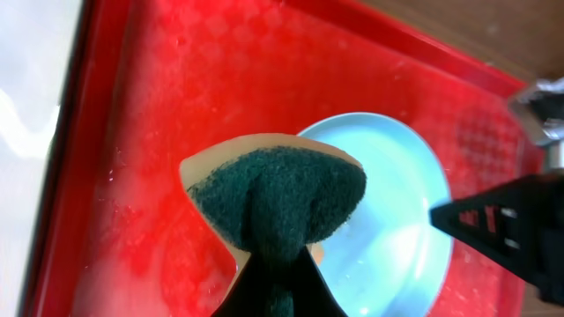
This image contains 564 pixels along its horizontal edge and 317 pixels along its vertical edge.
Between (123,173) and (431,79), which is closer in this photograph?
(123,173)

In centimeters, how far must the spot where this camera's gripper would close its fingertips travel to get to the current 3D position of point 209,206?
3.4

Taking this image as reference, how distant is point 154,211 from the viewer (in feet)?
0.558

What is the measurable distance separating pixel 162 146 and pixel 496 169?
0.315 metres

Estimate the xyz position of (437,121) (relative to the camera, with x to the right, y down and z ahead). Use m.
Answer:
(0.140, -0.034, 0.256)

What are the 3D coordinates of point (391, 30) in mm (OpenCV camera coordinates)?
(86, -102, 224)

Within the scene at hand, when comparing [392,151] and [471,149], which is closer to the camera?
[392,151]

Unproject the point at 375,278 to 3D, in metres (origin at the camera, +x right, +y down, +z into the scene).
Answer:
(0.077, 0.098, 0.234)

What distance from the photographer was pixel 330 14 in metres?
0.207

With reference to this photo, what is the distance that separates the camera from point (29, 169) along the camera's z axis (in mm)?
146

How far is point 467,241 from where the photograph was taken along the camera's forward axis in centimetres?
21.8

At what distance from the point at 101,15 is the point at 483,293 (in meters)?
0.397

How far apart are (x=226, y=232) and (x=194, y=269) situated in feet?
0.390

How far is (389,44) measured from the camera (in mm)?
230

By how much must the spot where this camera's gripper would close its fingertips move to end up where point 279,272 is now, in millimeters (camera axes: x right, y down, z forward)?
(0, -3, -18)

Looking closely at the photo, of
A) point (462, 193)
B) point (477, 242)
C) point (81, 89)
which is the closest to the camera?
point (81, 89)

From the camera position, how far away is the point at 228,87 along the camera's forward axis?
18.5 cm

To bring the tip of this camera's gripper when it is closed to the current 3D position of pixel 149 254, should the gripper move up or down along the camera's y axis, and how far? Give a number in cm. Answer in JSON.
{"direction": "down", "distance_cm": 2.3}

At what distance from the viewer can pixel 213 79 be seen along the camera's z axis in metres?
0.181

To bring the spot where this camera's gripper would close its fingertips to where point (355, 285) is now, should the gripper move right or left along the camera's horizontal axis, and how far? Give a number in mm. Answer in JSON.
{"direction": "right", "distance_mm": 59}

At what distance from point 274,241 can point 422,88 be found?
0.227m

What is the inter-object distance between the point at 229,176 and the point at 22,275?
14.9 centimetres

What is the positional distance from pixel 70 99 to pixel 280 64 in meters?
0.126

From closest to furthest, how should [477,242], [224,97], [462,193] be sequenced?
[224,97]
[477,242]
[462,193]

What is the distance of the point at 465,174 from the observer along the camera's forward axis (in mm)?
272

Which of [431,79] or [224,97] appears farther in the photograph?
[431,79]

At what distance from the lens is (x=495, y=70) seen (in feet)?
0.891
